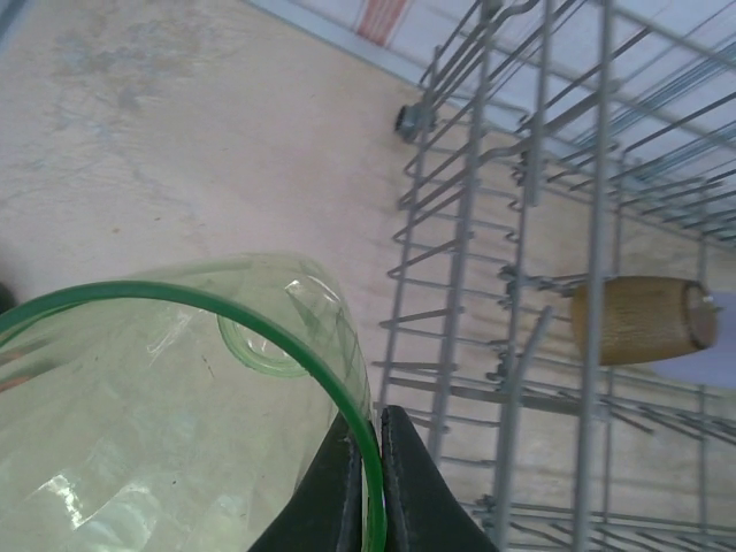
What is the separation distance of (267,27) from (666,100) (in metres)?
0.376

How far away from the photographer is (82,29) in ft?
1.152

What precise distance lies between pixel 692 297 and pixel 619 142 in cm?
22.9

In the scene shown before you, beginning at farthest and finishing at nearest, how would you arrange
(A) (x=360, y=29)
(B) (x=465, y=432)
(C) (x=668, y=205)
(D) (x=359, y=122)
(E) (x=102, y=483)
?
(C) (x=668, y=205)
(A) (x=360, y=29)
(D) (x=359, y=122)
(B) (x=465, y=432)
(E) (x=102, y=483)

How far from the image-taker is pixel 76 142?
1.096 feet

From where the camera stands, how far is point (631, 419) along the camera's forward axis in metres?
0.437

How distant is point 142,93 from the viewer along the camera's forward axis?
1.165ft

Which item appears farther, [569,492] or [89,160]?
[569,492]

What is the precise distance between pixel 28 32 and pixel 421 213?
0.341 m

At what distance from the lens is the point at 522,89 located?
43.1 centimetres

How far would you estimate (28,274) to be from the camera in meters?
0.308

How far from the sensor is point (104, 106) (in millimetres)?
345

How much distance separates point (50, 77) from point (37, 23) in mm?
46

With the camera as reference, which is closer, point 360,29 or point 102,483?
point 102,483

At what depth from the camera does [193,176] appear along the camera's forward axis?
35.5cm

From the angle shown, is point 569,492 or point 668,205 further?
point 668,205

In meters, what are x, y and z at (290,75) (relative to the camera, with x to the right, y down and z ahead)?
(-0.065, -0.176, 0.397)

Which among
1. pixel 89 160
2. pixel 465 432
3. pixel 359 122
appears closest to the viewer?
pixel 89 160

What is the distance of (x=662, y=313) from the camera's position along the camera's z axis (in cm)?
31.1

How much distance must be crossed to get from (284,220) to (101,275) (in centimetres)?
14.1

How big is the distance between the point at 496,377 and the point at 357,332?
4.87 inches

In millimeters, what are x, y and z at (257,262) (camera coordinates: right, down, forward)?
(-82, -8, 347)

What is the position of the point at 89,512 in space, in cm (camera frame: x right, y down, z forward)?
(-7.1, 6.2, 11.5)
